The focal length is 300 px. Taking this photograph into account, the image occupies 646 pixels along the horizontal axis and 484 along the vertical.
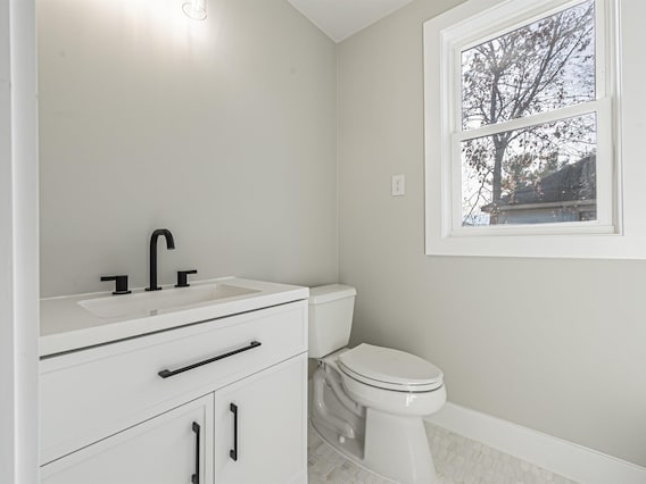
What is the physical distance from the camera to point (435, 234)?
164 centimetres

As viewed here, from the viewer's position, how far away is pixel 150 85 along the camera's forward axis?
3.72 ft

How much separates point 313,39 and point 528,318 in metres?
1.96

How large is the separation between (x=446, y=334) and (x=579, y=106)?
3.98ft

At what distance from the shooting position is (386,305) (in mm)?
1836

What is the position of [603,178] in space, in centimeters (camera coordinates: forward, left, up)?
(127, -116, 26)

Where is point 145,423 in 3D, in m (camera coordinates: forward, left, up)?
(0.69, 0.42, -0.42)

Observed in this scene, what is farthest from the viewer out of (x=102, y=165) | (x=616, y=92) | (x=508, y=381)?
(x=508, y=381)

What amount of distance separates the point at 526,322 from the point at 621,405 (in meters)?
0.42

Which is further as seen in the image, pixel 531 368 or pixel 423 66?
pixel 423 66

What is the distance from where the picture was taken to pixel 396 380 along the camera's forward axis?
1.23 meters

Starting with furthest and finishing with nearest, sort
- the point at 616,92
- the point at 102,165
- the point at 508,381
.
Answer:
1. the point at 508,381
2. the point at 616,92
3. the point at 102,165

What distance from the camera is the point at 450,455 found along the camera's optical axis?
1431 mm

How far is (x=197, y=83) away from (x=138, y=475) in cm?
136

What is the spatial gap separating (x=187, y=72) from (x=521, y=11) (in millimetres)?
1581

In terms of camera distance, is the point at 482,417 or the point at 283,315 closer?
the point at 283,315

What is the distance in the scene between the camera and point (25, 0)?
0.88 ft

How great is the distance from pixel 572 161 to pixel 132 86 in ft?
6.01

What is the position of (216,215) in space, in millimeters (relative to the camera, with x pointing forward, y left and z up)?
(1348, 481, 120)

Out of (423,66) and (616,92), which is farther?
(423,66)

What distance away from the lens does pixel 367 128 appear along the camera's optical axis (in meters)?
1.93

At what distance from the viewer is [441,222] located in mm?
1629

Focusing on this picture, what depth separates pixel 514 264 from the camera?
56.7 inches
